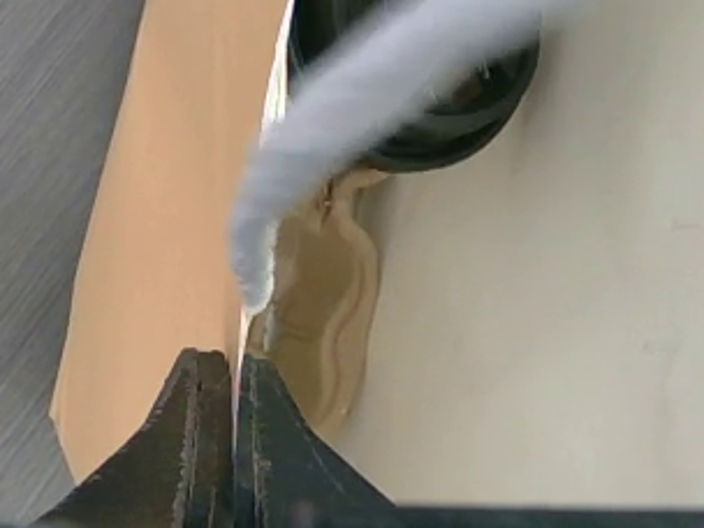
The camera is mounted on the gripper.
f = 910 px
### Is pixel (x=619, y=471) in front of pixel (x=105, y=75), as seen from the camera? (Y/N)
Y

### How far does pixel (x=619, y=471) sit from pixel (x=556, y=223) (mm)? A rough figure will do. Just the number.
88

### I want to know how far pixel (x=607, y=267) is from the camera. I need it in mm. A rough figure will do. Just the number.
322

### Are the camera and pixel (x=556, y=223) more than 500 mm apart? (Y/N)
N

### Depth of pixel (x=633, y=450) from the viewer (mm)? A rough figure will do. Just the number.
310

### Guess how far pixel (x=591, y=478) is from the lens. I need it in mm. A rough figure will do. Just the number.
316

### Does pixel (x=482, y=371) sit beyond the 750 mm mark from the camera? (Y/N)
N

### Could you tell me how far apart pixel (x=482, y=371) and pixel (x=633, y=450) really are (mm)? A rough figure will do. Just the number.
60

